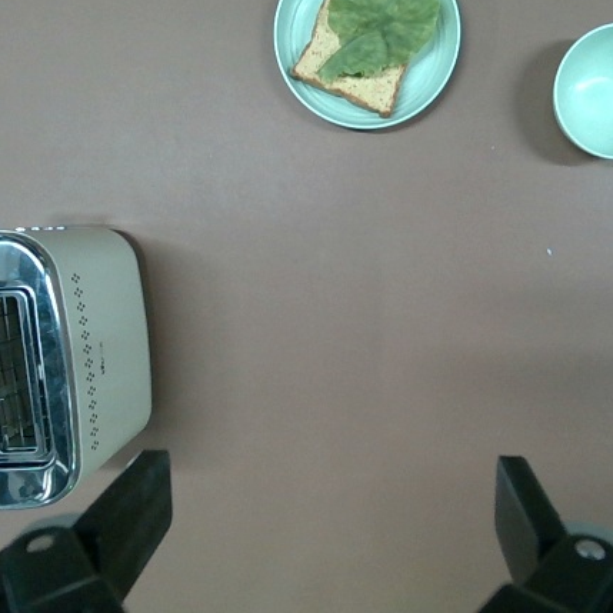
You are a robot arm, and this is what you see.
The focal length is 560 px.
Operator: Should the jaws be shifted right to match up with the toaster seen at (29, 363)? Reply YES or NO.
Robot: NO
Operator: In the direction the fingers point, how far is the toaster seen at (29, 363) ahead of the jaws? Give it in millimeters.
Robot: about 316 mm
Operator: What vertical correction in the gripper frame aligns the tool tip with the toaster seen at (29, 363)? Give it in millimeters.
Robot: down: 43 mm
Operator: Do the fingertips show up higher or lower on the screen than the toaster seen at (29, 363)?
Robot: lower
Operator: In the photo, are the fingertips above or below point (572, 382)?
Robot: below
